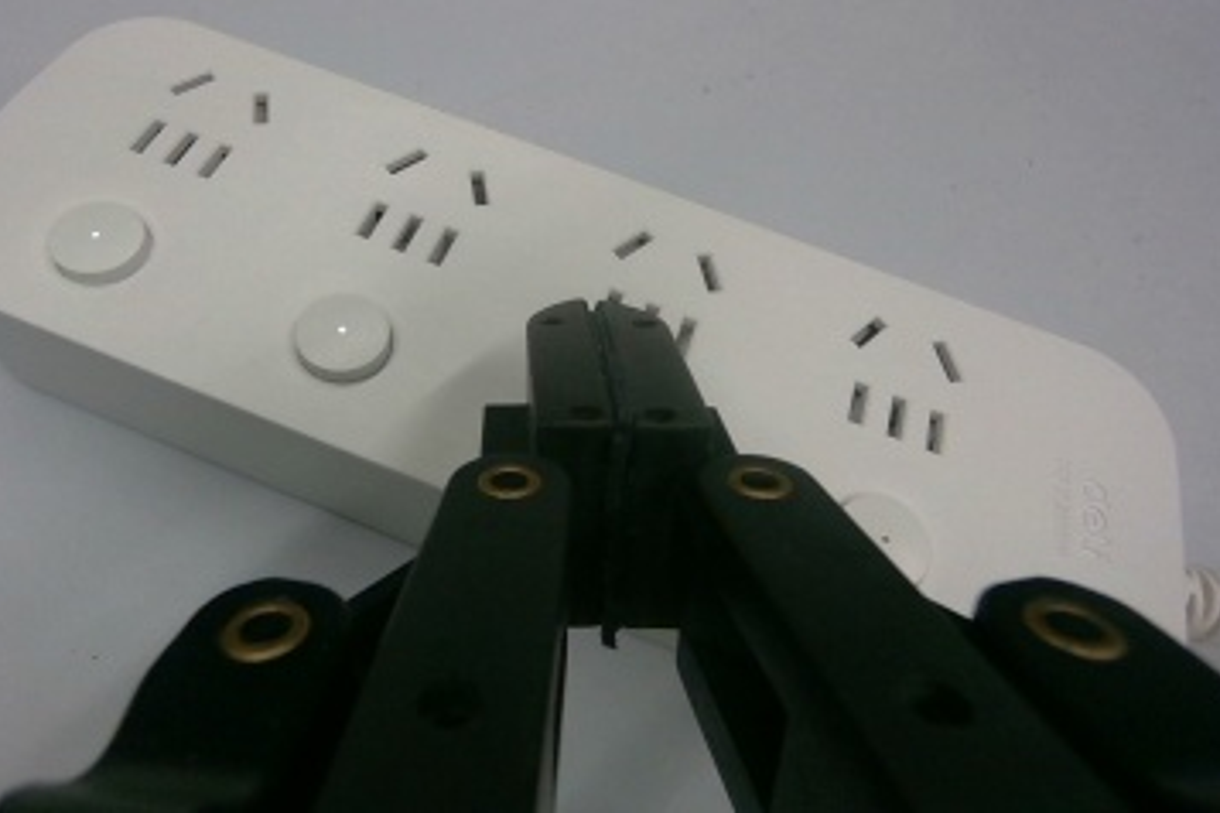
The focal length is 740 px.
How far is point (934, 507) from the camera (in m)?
0.111
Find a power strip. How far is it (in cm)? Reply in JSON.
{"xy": [244, 251], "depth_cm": 11.9}
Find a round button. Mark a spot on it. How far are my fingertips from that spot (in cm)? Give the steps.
Where the fingertips would meet: at (606, 416), depth ~ 11.2 cm
Round button: at (100, 240), depth ~ 11.5 cm
Ahead = object depth - fingertip depth = 11.5 - 11.2 = 0.3 cm
Right of the fingertips ~ -7.8 cm
Down from the fingertips ~ -2.7 cm
Straight-line distance = sqrt(ahead**2 + right**2 + down**2) = sqrt(0.3**2 + (-7.8)**2 + (-2.7)**2) = 8.3 cm
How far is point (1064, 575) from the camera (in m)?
0.108
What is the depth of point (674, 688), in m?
0.125
